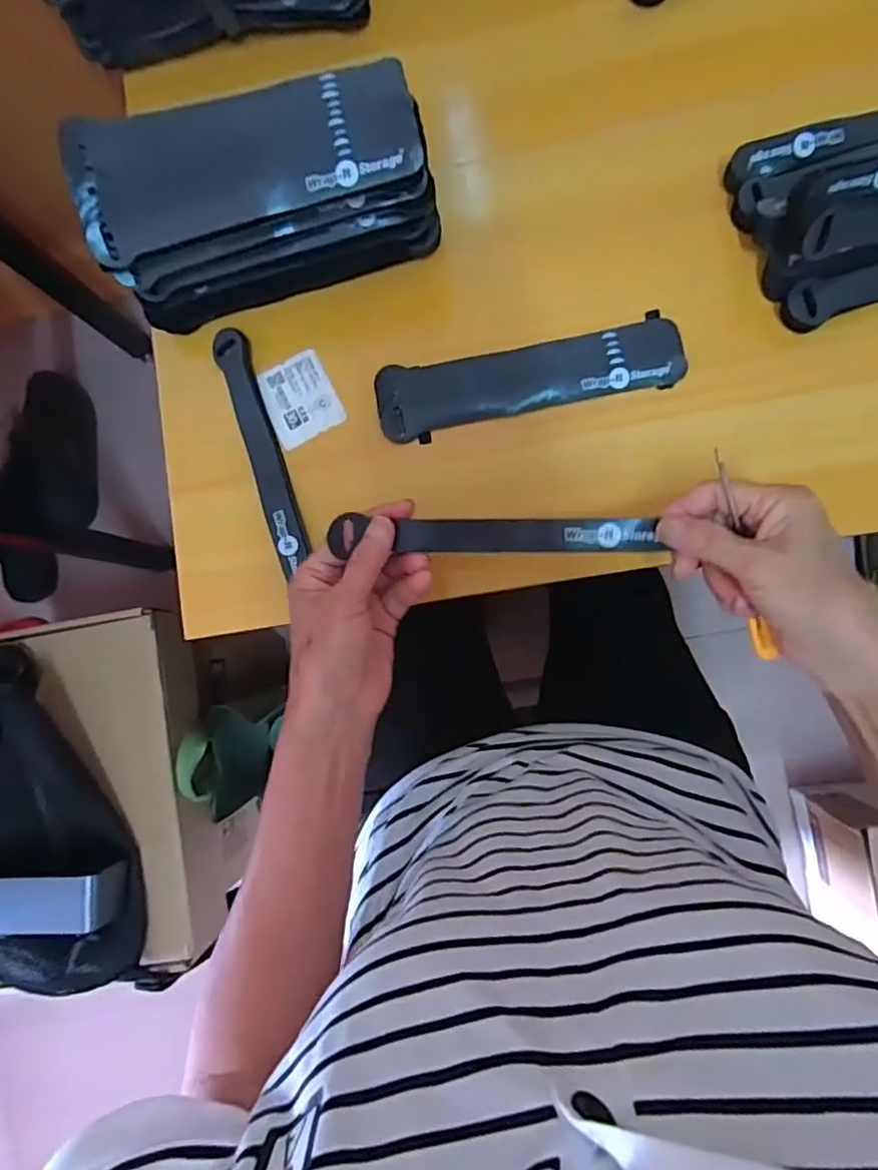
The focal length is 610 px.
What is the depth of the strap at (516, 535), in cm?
35.2
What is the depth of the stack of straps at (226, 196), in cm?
39.1
